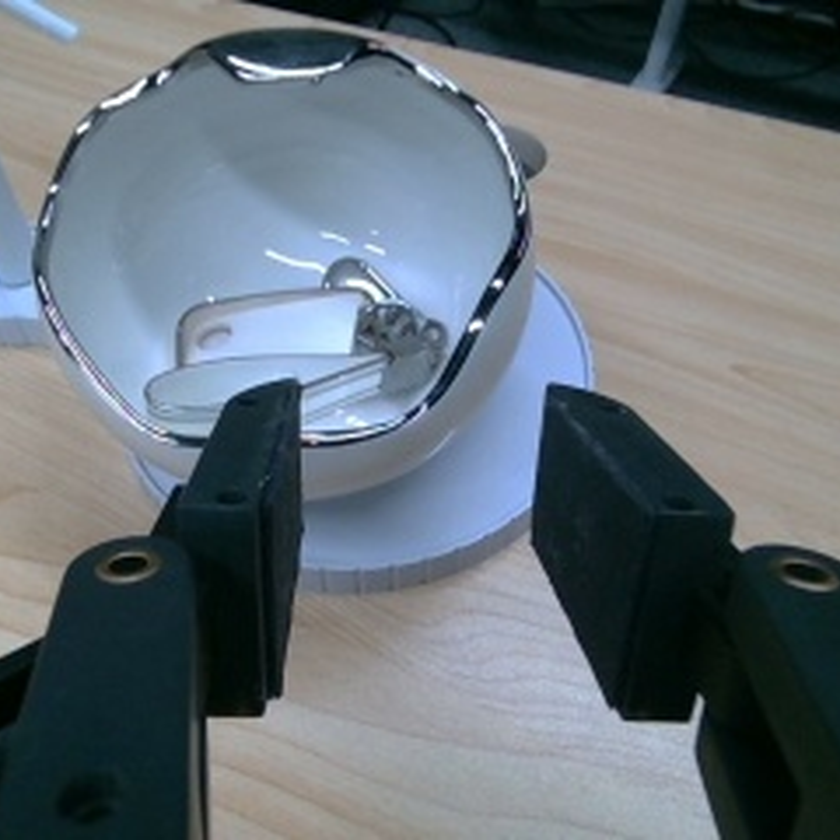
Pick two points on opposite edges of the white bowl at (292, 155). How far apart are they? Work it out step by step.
Physical size ≈ 13.0 cm
Opposite edges: (36, 225), (529, 292)
Size in the image = √((529 - 36)² + (292 - 225)²) = 498 px
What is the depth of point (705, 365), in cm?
28.2
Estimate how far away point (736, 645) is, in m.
0.069
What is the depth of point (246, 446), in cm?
8.6
